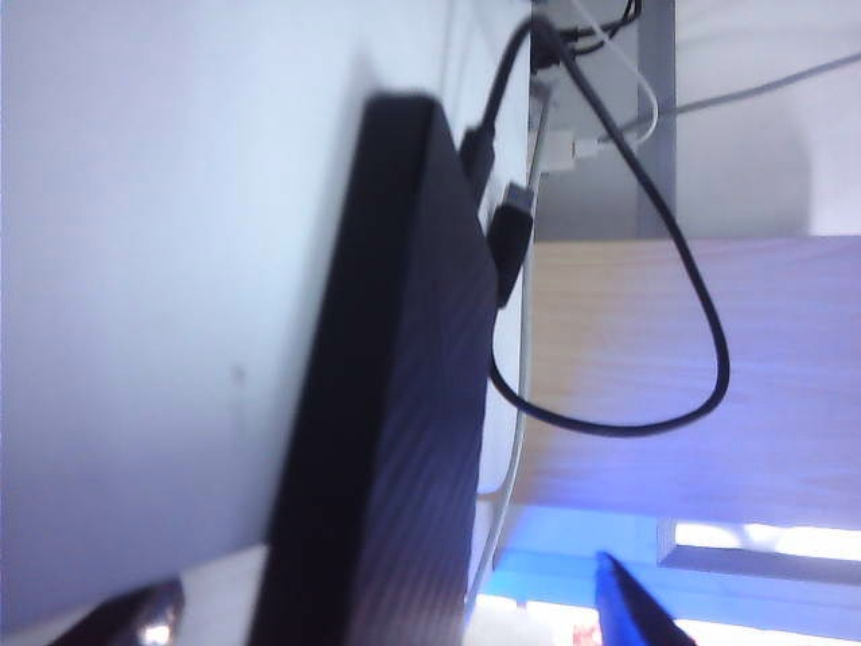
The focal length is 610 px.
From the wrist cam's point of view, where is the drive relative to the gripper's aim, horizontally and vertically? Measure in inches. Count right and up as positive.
[+0, +1]
